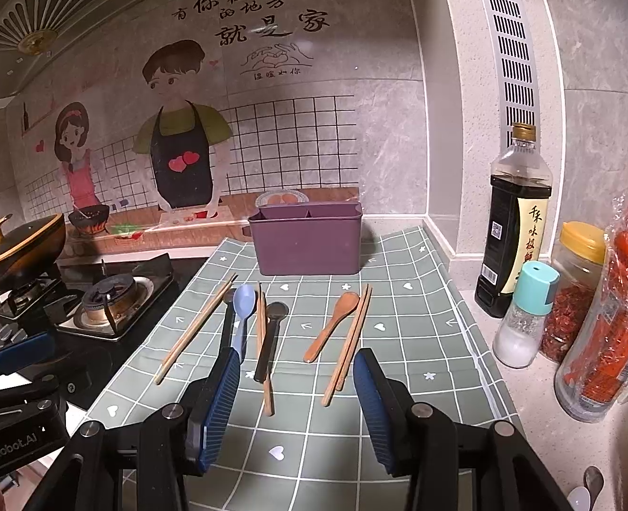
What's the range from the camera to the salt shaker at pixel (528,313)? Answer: 0.247 metres
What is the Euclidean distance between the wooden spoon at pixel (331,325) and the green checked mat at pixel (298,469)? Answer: 0.200 metres
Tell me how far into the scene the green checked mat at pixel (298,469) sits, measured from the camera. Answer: 0.197 metres
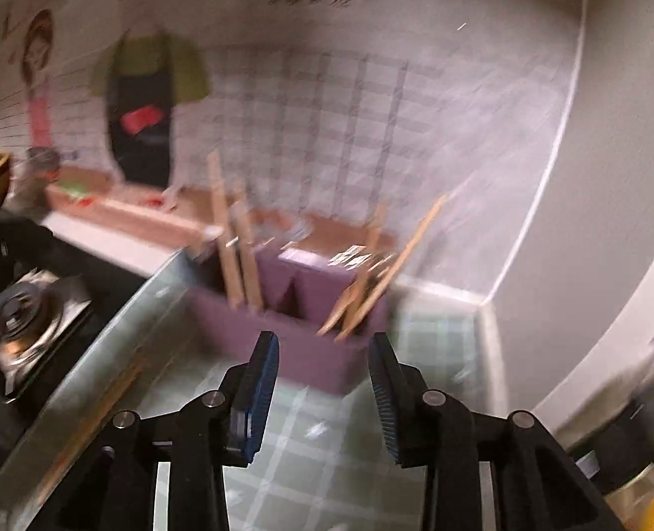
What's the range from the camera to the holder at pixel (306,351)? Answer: 0.270 metres
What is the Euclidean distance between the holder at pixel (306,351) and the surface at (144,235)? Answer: 0.377 metres
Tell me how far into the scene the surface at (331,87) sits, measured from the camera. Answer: 0.284 metres
